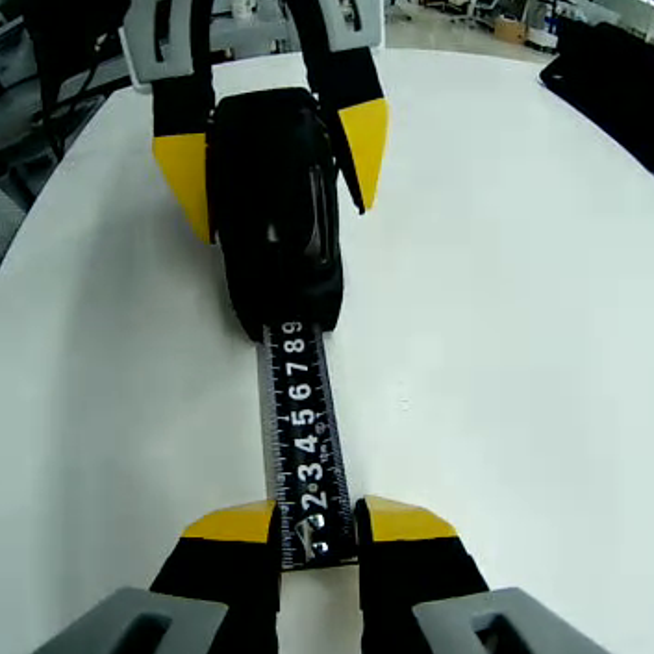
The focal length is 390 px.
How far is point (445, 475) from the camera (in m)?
0.13
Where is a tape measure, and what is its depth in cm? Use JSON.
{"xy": [312, 491], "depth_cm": 11.8}
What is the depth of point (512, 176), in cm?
23.8
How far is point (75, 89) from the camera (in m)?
0.77
